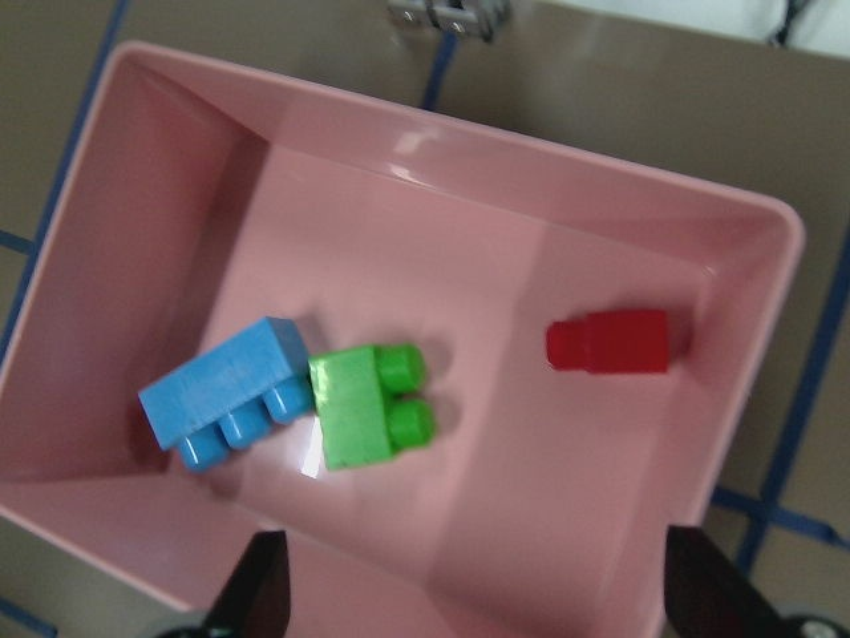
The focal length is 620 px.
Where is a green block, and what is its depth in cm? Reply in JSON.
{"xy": [369, 424], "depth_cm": 32.5}
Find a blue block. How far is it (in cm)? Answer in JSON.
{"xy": [219, 402], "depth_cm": 35.0}
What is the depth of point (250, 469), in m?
0.380
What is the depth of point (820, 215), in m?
0.311
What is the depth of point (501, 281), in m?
0.347
